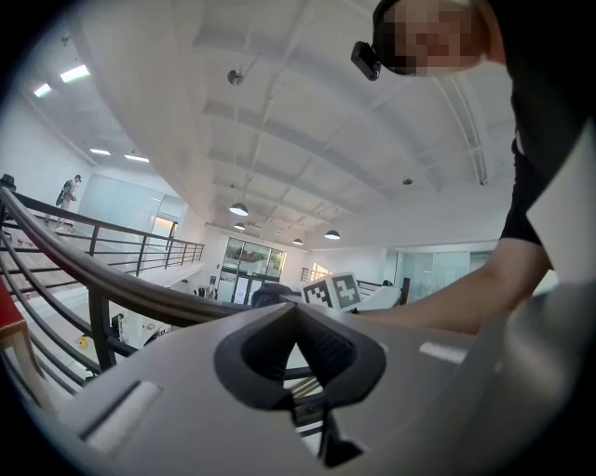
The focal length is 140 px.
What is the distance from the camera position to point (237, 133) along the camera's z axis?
235.4cm

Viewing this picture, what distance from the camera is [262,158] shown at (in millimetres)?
3065

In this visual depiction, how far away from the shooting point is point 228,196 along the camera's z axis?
197.13 inches

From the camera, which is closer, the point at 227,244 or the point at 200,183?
the point at 200,183

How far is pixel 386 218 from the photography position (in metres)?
3.50

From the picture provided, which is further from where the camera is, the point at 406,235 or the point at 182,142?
the point at 406,235

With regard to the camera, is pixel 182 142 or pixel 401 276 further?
pixel 401 276

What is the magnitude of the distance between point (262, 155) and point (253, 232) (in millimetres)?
3958

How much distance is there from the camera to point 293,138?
229.4cm

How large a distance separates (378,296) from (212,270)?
6415 mm

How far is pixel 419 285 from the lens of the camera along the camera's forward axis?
3.48m

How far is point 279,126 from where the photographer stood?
214.0 cm

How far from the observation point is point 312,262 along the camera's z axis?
672.7 cm

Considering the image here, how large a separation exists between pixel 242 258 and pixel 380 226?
229.47 inches

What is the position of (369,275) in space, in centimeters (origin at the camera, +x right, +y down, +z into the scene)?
(223.2, 114.4, 403.8)

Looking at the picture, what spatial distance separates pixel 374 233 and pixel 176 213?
7.58 metres

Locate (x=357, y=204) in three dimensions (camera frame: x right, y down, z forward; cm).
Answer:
(191.8, -114.2, 426.7)
